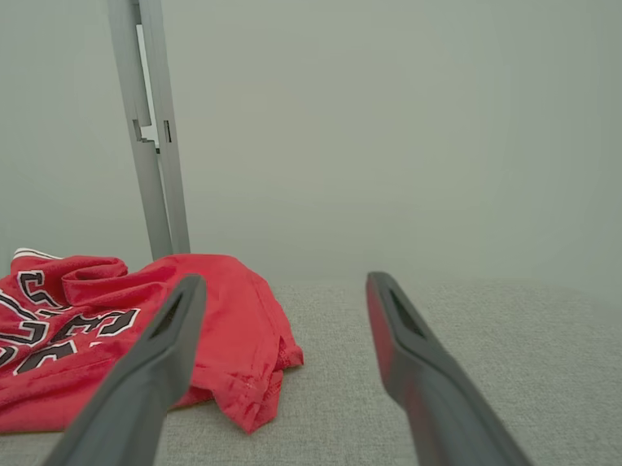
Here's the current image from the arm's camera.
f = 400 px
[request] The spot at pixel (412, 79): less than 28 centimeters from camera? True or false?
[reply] False
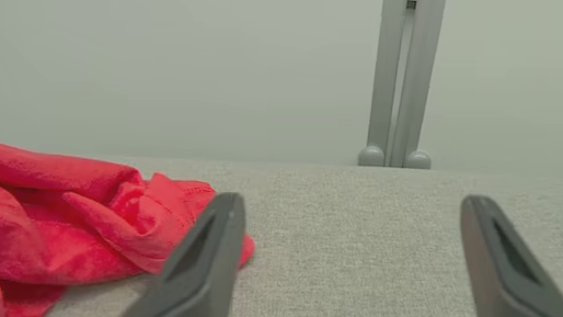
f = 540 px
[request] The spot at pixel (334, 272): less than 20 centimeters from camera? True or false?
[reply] False
